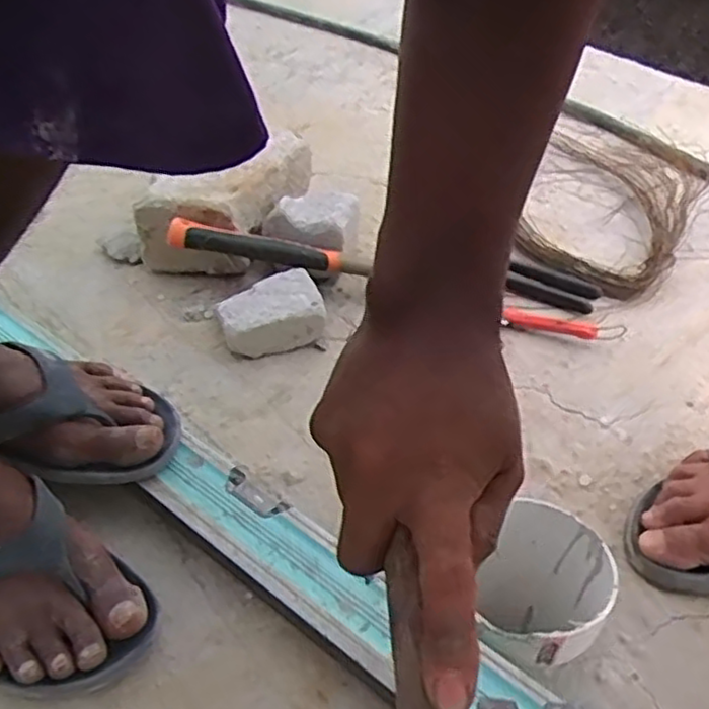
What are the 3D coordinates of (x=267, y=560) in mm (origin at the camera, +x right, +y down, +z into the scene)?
(-60, 143, 506)

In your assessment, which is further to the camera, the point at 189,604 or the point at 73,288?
the point at 73,288

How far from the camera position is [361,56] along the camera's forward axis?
1439 millimetres

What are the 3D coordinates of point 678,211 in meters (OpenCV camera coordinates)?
(0.399, -0.177, 0.898)

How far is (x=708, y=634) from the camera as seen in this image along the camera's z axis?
505 millimetres

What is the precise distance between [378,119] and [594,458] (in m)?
0.788

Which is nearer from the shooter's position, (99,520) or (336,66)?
(99,520)

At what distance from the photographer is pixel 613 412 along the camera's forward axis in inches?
26.15

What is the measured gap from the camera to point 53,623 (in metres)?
0.463

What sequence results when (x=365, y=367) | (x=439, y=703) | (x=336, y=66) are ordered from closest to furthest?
1. (x=439, y=703)
2. (x=365, y=367)
3. (x=336, y=66)

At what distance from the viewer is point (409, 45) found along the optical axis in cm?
33.5

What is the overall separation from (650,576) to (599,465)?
0.110 metres

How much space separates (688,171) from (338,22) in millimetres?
943

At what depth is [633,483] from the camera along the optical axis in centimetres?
60.8

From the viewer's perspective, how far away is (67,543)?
1.601ft

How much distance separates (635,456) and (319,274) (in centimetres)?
38.0

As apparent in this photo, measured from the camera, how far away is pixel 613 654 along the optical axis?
1.593 ft

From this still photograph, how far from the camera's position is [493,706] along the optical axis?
0.683 ft

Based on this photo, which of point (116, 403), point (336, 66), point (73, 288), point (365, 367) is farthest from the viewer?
point (336, 66)

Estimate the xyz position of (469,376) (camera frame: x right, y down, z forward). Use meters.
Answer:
(0.051, 0.010, 0.324)

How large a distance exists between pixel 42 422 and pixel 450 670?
391 mm

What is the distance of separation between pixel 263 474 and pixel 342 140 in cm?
68.5

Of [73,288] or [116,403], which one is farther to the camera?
[73,288]
